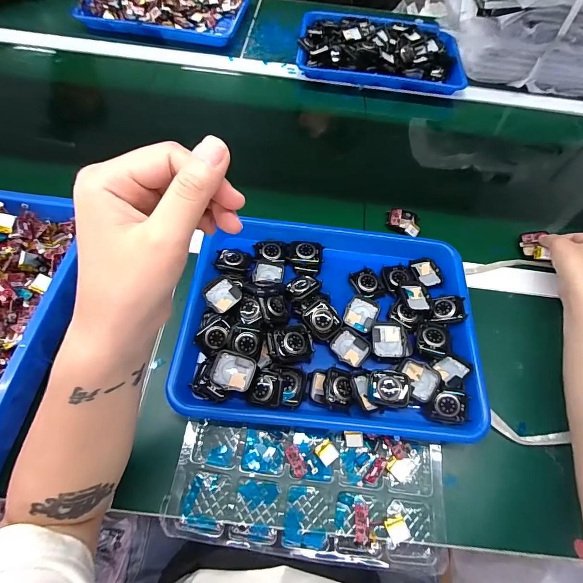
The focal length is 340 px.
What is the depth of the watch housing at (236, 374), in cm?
35.3
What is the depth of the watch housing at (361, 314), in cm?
40.6
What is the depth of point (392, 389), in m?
0.354
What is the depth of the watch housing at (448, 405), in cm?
35.3
